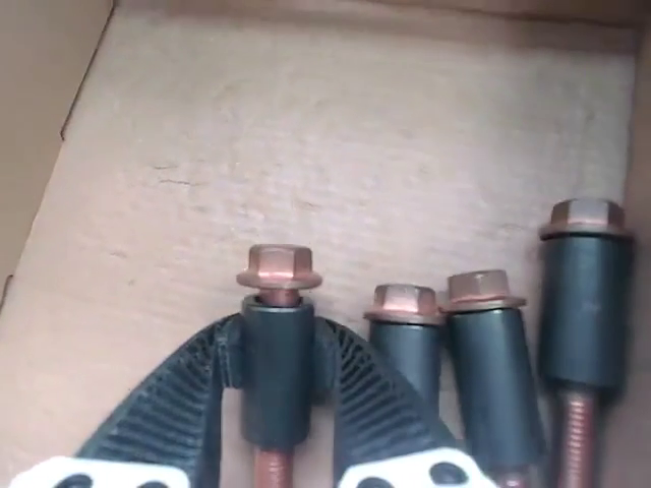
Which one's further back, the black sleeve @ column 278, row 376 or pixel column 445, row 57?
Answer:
pixel column 445, row 57
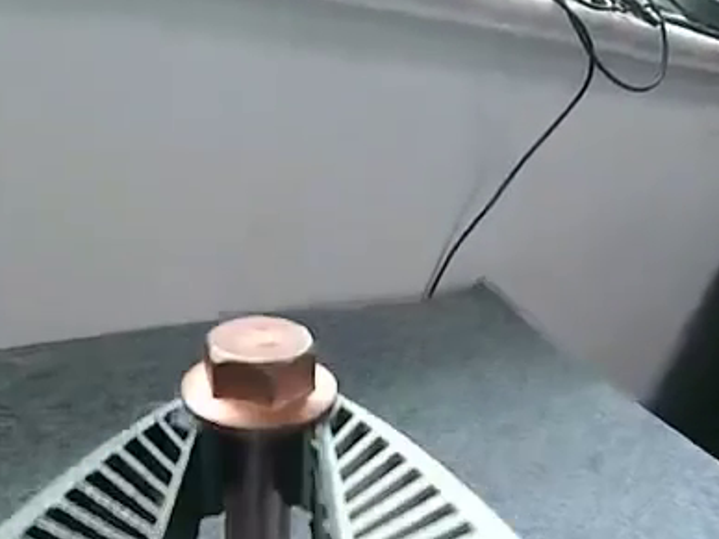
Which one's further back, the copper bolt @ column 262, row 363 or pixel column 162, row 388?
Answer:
pixel column 162, row 388
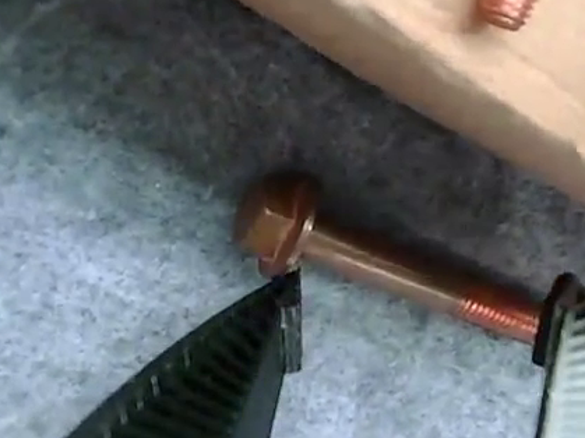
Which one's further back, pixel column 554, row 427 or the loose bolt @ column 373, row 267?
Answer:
the loose bolt @ column 373, row 267
